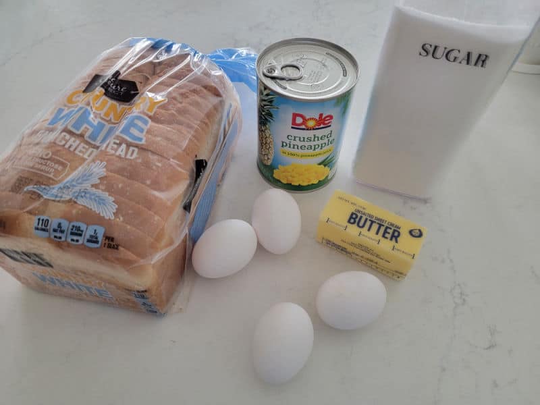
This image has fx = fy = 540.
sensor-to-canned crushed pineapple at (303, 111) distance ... 43.8 cm
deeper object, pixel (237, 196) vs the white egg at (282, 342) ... Pixel (237, 196)
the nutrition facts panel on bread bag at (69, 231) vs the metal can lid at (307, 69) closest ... The nutrition facts panel on bread bag
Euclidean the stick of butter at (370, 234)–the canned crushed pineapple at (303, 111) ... 11.6 cm
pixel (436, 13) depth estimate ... 39.3 cm
